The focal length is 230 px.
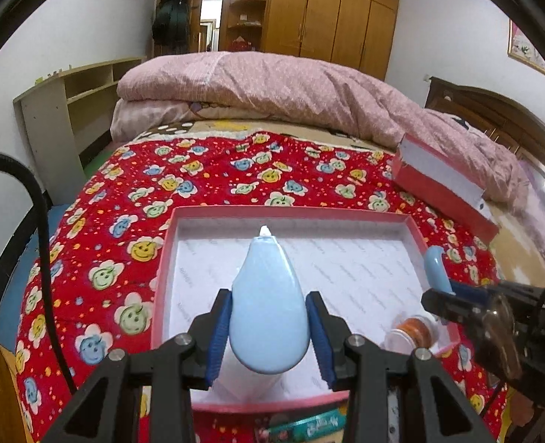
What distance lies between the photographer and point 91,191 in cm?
28.9

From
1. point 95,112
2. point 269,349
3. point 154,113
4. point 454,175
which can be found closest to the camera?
point 269,349

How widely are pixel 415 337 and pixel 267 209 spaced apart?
0.610 feet

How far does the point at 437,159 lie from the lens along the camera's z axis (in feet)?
1.446

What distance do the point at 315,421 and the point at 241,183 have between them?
308 mm

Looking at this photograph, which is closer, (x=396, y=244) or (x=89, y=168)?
(x=396, y=244)

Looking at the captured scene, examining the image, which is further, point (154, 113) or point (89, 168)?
point (89, 168)

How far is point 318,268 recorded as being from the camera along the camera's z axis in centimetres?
22.5

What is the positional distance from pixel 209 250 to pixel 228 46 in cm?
315.0

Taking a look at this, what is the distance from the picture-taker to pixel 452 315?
11.1cm

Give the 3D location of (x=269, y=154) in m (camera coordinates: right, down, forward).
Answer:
(-0.006, -0.124, 0.408)

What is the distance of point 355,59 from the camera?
7.265 ft

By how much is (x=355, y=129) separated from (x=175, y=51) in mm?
2656

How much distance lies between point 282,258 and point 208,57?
0.793m

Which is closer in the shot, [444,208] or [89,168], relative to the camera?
[444,208]

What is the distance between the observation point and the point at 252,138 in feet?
1.470

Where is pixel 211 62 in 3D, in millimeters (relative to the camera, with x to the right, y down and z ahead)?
(-192, -522, 592)

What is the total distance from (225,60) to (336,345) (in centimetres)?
81.1

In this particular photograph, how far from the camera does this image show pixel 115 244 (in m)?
0.210

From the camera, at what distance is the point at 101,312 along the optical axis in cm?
15.2

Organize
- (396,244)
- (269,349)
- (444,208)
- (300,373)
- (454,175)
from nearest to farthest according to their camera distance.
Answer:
(269,349) < (300,373) < (396,244) < (444,208) < (454,175)

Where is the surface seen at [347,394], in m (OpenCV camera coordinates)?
(0.055, 0.122, 0.122)

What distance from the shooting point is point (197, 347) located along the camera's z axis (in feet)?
0.224
